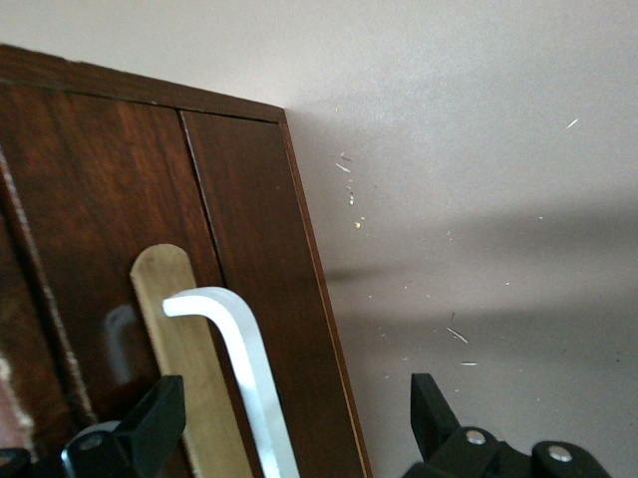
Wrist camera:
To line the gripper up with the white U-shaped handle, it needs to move two centimetres to the left.
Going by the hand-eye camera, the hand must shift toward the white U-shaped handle up.
